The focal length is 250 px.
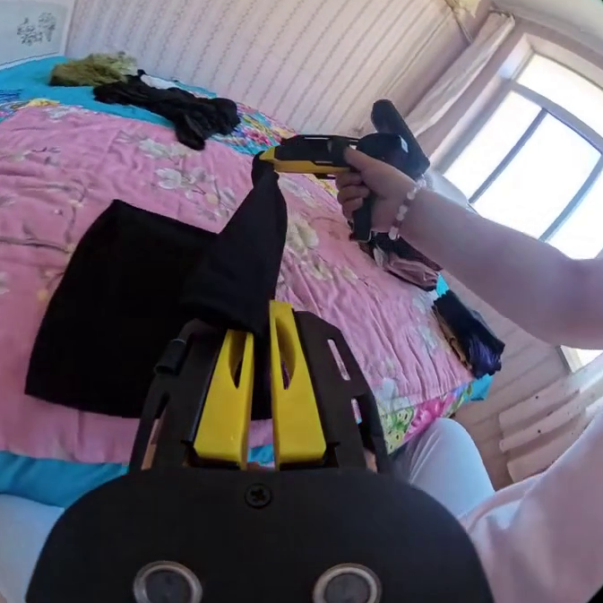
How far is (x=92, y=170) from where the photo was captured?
36.2cm

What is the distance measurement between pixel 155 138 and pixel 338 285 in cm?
68.9

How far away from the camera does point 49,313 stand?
0.652 ft

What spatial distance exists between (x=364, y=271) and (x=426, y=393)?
400mm

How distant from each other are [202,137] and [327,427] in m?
0.895

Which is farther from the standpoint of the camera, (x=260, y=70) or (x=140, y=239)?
(x=260, y=70)

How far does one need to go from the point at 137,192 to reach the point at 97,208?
0.109 meters

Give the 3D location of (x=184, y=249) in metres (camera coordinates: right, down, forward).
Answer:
(-0.199, -0.089, 0.395)

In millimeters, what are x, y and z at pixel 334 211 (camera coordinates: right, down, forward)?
(136, -352, 962)

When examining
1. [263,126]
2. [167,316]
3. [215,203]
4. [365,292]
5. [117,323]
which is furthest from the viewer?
[263,126]

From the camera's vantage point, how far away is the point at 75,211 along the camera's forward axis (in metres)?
0.288

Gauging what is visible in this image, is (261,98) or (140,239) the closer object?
(140,239)

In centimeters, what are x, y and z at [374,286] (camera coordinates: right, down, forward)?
(22.2, -4.5, 74.8)

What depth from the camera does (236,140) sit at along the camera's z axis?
0.961 metres

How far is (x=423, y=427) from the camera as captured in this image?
0.577m

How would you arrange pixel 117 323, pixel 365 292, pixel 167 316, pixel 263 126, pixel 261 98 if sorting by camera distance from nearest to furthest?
pixel 117 323, pixel 167 316, pixel 365 292, pixel 263 126, pixel 261 98

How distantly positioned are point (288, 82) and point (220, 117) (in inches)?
52.97

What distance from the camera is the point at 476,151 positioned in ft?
6.261

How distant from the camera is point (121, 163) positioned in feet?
1.418

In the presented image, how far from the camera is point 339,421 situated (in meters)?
0.070

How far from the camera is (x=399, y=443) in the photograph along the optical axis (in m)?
0.513

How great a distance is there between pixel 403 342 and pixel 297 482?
0.653m
